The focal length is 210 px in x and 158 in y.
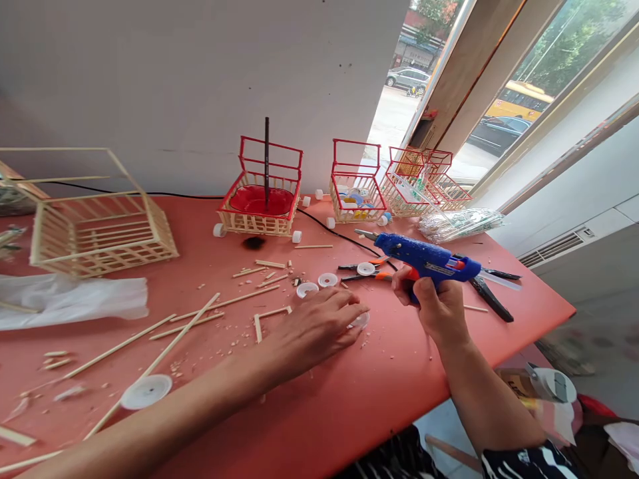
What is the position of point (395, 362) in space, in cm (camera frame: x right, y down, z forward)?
(10.1, 22.4, 27.0)

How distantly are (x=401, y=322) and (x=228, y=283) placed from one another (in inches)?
10.76

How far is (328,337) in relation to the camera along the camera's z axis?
0.752ft

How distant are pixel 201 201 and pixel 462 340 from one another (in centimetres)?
51.5

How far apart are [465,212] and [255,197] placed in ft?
1.529

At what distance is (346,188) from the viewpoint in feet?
1.569

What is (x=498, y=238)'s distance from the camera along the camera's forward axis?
53.6cm

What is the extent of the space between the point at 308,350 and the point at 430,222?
0.379 meters

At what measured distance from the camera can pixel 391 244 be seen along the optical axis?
18.0cm

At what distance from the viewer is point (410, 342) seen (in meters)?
0.287

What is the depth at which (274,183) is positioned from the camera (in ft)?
1.539

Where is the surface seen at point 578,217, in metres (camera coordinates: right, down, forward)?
(0.578, -0.068, 0.341)

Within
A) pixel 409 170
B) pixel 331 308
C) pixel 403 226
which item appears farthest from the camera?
pixel 409 170

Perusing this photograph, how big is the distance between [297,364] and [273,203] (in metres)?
0.333

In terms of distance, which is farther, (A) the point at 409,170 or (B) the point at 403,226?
(A) the point at 409,170

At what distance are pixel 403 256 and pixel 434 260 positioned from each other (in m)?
0.028

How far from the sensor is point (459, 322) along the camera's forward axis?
0.194 m

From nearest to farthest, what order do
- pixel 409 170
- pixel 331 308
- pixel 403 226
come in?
pixel 331 308
pixel 403 226
pixel 409 170

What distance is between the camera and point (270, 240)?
0.436 metres

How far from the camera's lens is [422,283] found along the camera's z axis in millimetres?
182

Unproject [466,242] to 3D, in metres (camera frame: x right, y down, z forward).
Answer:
(0.372, 0.011, 0.468)
